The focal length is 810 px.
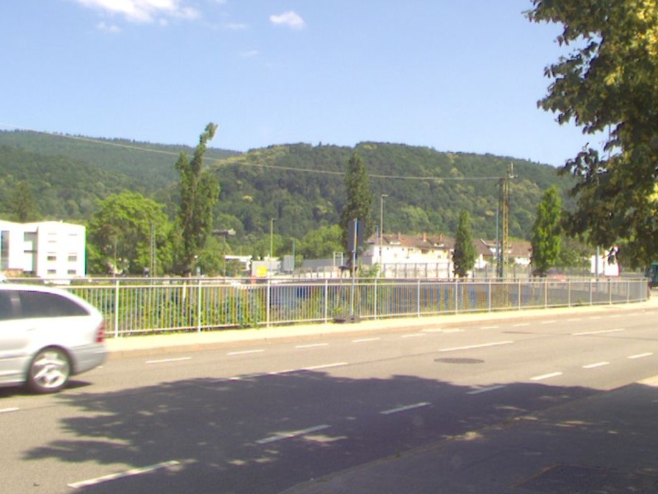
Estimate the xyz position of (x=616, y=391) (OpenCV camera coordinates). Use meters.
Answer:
(3.67, 1.78, 10.20)

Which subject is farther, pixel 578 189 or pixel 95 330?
pixel 95 330

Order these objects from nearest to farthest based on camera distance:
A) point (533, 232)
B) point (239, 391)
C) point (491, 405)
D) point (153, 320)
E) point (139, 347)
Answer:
1. point (491, 405)
2. point (239, 391)
3. point (139, 347)
4. point (153, 320)
5. point (533, 232)

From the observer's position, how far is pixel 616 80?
4.21 meters

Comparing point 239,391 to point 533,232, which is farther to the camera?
point 533,232

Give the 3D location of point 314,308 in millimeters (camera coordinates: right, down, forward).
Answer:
(-475, 1952, 26760)

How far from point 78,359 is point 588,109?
27.1 ft

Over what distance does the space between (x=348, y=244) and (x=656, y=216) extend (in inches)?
935

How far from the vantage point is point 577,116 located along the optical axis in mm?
4280

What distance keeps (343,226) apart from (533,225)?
46.0 feet

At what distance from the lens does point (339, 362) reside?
13.8m

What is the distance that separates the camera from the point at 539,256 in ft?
125

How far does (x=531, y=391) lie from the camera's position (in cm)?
1083

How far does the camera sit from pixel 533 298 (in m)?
34.4

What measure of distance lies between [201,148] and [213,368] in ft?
33.1

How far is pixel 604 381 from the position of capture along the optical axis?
40.0 ft

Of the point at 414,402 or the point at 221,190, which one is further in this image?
the point at 221,190

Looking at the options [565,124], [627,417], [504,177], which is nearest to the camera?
[565,124]

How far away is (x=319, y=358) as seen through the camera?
48.5 feet

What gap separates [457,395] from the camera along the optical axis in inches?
410

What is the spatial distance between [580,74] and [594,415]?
4720mm

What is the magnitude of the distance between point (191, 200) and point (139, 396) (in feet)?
41.5

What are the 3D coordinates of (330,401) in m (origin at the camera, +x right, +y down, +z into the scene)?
(0.03, 1.82, 9.86)
